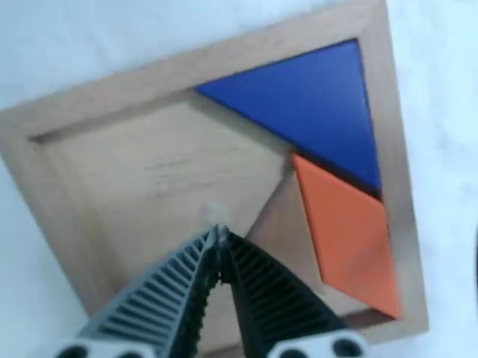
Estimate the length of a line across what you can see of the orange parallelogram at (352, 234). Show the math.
Actual span ≈ 2.5 cm
Edge pixels: (313, 244), (386, 226)
Span in pixels = √((386 − 313)² + (244 − 226)²) = 75 px
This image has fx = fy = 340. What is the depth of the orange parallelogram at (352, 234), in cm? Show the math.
Depth = focal length × actual span / span in pixels = 340 × 2.5 / 75 = 11.3 cm
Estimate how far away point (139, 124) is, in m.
0.106
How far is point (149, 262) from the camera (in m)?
0.121
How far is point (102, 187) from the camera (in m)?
0.112
